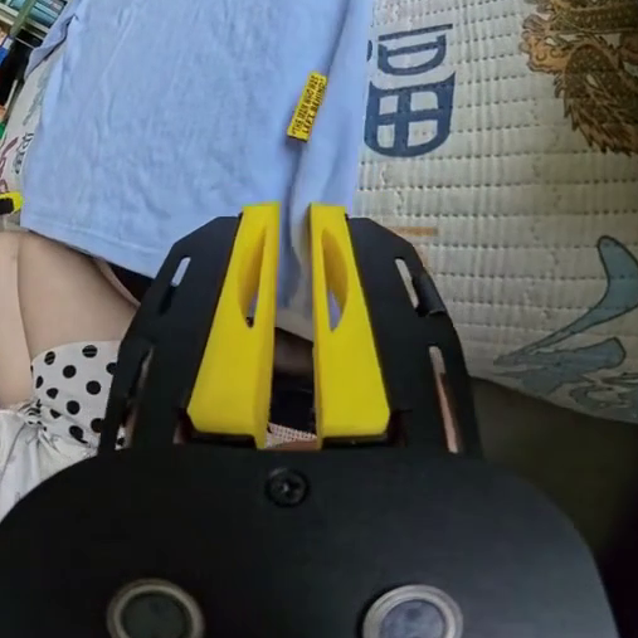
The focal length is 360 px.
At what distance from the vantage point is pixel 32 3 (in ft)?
3.919

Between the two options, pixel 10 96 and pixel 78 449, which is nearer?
pixel 78 449

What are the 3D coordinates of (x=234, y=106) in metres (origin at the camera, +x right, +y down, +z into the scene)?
(-0.066, -0.164, 0.240)

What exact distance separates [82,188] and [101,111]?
0.103 meters

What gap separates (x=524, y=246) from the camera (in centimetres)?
18.4

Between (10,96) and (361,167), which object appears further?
(10,96)

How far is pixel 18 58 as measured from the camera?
1676 millimetres

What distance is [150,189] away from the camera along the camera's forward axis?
11.37 inches

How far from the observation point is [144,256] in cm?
29.4

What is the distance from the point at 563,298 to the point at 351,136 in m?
0.161

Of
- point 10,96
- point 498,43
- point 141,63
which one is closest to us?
point 498,43

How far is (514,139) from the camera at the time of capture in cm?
17.5

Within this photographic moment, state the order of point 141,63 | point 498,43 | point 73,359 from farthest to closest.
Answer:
1. point 73,359
2. point 141,63
3. point 498,43

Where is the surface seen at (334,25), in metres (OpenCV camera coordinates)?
(0.017, -0.221, 0.212)

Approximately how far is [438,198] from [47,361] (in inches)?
20.53

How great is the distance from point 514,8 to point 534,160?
11.6 cm

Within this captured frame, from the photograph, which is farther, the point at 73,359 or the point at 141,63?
the point at 73,359

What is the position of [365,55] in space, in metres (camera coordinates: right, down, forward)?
(0.037, -0.181, 0.204)

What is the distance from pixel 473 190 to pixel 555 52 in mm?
109

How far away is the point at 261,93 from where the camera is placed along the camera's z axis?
229mm

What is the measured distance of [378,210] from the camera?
220 millimetres

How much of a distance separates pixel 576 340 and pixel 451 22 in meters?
0.227

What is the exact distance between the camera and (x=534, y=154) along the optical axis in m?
0.171
